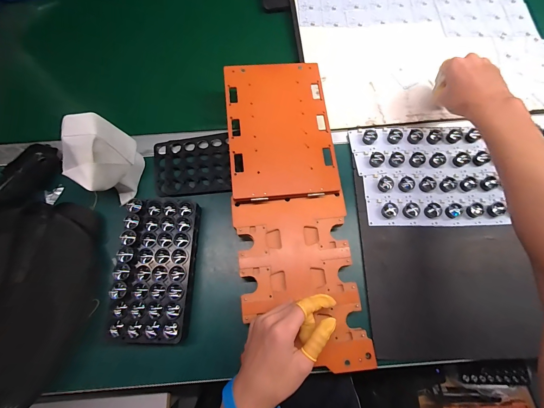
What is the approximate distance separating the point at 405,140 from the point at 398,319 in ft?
0.950

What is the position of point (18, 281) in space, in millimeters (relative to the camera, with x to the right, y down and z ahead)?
(-337, 103, 363)

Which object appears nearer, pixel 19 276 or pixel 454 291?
pixel 19 276

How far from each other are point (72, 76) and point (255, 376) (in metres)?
0.967

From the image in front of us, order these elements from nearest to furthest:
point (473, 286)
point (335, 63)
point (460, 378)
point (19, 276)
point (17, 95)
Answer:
point (19, 276) → point (473, 286) → point (335, 63) → point (17, 95) → point (460, 378)

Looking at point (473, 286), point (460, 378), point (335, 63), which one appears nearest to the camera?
point (473, 286)

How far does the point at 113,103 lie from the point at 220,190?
801mm

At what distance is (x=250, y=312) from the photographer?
1.191ft

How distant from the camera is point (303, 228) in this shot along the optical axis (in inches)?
15.79

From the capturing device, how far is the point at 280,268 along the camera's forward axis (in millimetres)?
384

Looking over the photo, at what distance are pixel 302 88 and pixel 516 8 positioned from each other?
1.671 ft

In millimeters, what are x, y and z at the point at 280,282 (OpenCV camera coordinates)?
(11, 109, 378)

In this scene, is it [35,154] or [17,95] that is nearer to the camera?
[35,154]

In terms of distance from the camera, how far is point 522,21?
0.551 metres

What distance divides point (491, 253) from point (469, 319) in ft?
0.354

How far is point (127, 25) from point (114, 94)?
0.237m

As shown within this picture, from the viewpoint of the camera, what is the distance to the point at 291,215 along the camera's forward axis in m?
0.407

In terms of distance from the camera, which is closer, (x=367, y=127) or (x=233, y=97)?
(x=233, y=97)

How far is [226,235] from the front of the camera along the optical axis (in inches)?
17.00

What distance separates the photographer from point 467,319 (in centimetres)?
40.1

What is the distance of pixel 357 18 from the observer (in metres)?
0.556

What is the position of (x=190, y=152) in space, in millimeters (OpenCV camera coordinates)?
(-140, -87, 467)

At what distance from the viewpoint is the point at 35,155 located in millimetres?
453
